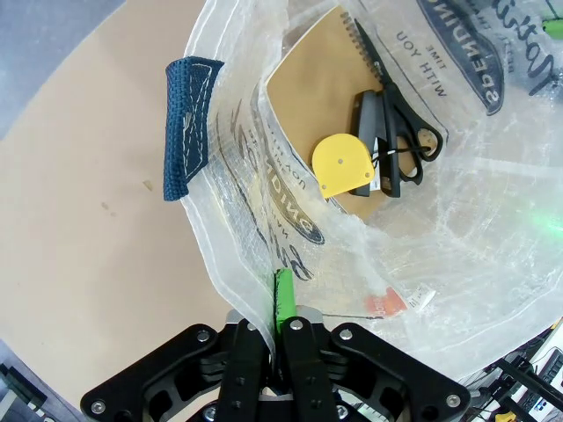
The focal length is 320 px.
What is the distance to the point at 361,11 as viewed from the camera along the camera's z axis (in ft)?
0.448

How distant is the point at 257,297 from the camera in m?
0.115

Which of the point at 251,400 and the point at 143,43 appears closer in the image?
the point at 251,400

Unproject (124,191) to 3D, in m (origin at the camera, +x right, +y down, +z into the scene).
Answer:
(-0.180, -0.038, 0.316)

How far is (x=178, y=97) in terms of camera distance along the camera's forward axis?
0.088 metres

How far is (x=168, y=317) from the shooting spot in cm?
35.1

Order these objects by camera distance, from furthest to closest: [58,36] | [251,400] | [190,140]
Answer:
1. [58,36]
2. [190,140]
3. [251,400]

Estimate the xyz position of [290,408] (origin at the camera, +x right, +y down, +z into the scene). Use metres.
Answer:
(0.001, 0.049, 0.076)

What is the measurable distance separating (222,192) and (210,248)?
0.023 meters

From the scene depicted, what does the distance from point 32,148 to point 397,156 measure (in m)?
0.384

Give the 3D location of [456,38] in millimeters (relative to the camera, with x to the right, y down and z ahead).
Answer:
(84, -93, 123)

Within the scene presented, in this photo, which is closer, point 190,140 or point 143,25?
point 190,140

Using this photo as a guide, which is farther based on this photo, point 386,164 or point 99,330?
point 99,330

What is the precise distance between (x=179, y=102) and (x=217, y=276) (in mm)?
58

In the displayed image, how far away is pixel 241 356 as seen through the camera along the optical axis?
0.091 m

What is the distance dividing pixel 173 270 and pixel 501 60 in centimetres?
35.3

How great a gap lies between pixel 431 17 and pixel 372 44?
3.9cm

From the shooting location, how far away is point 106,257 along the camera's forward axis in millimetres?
324

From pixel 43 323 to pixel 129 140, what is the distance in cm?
26.8

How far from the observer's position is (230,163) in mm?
125

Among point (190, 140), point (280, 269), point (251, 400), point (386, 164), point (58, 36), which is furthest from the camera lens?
point (58, 36)

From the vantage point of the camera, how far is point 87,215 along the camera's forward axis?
0.311m

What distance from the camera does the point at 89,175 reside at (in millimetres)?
304
